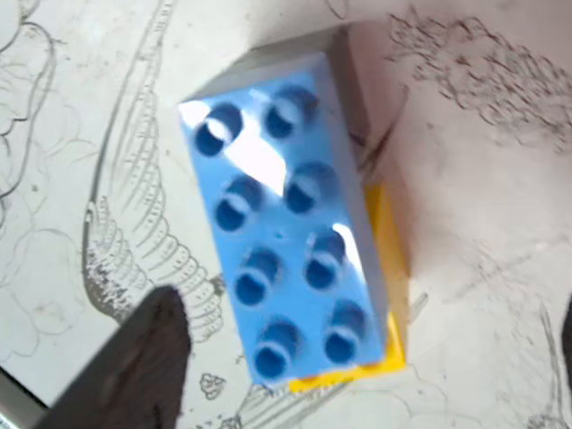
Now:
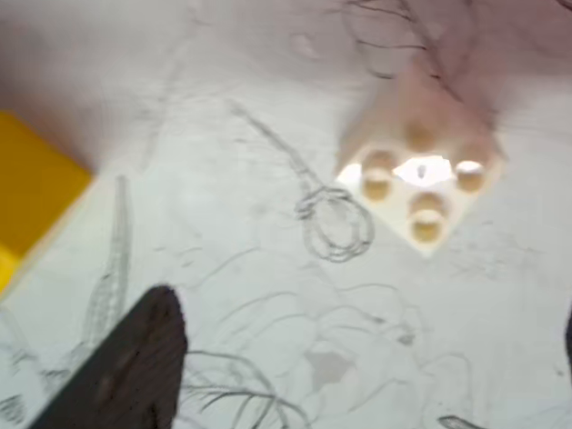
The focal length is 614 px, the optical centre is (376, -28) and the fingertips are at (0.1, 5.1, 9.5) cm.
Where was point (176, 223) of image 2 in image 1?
[438, 357]
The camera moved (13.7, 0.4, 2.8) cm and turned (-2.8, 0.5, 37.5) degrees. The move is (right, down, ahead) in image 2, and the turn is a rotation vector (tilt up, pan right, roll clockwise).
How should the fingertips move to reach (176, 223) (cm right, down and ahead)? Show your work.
Same point in image 1: (438, 357)
Lens distortion: small
Without the rotation = (438, 357) rotated by (2.8, -0.5, -37.5) degrees = (638, 206)
Disparity in x = 638 - 176 = 462 px
Pixels from centre = 638 - 376 = 262 px
Depth = (focal length * move right - pixels from centre * move ahead) / disparity = (614 * 13.7 - 262 * 2.8) / 462 = (8411.8 - 733.6) / 462 = 7678.2 / 462 = 16.6 cm
Right of the camera: about -5.4 cm
Down from the camera: about 6.3 cm
From the fingertips = (right, down, depth) - fingertips = (-5.4, 6.3, 16.6) - (0.1, 5.1, 9.5) = (-5.5, 1.2, 7.1) cm
Between the fingers? no
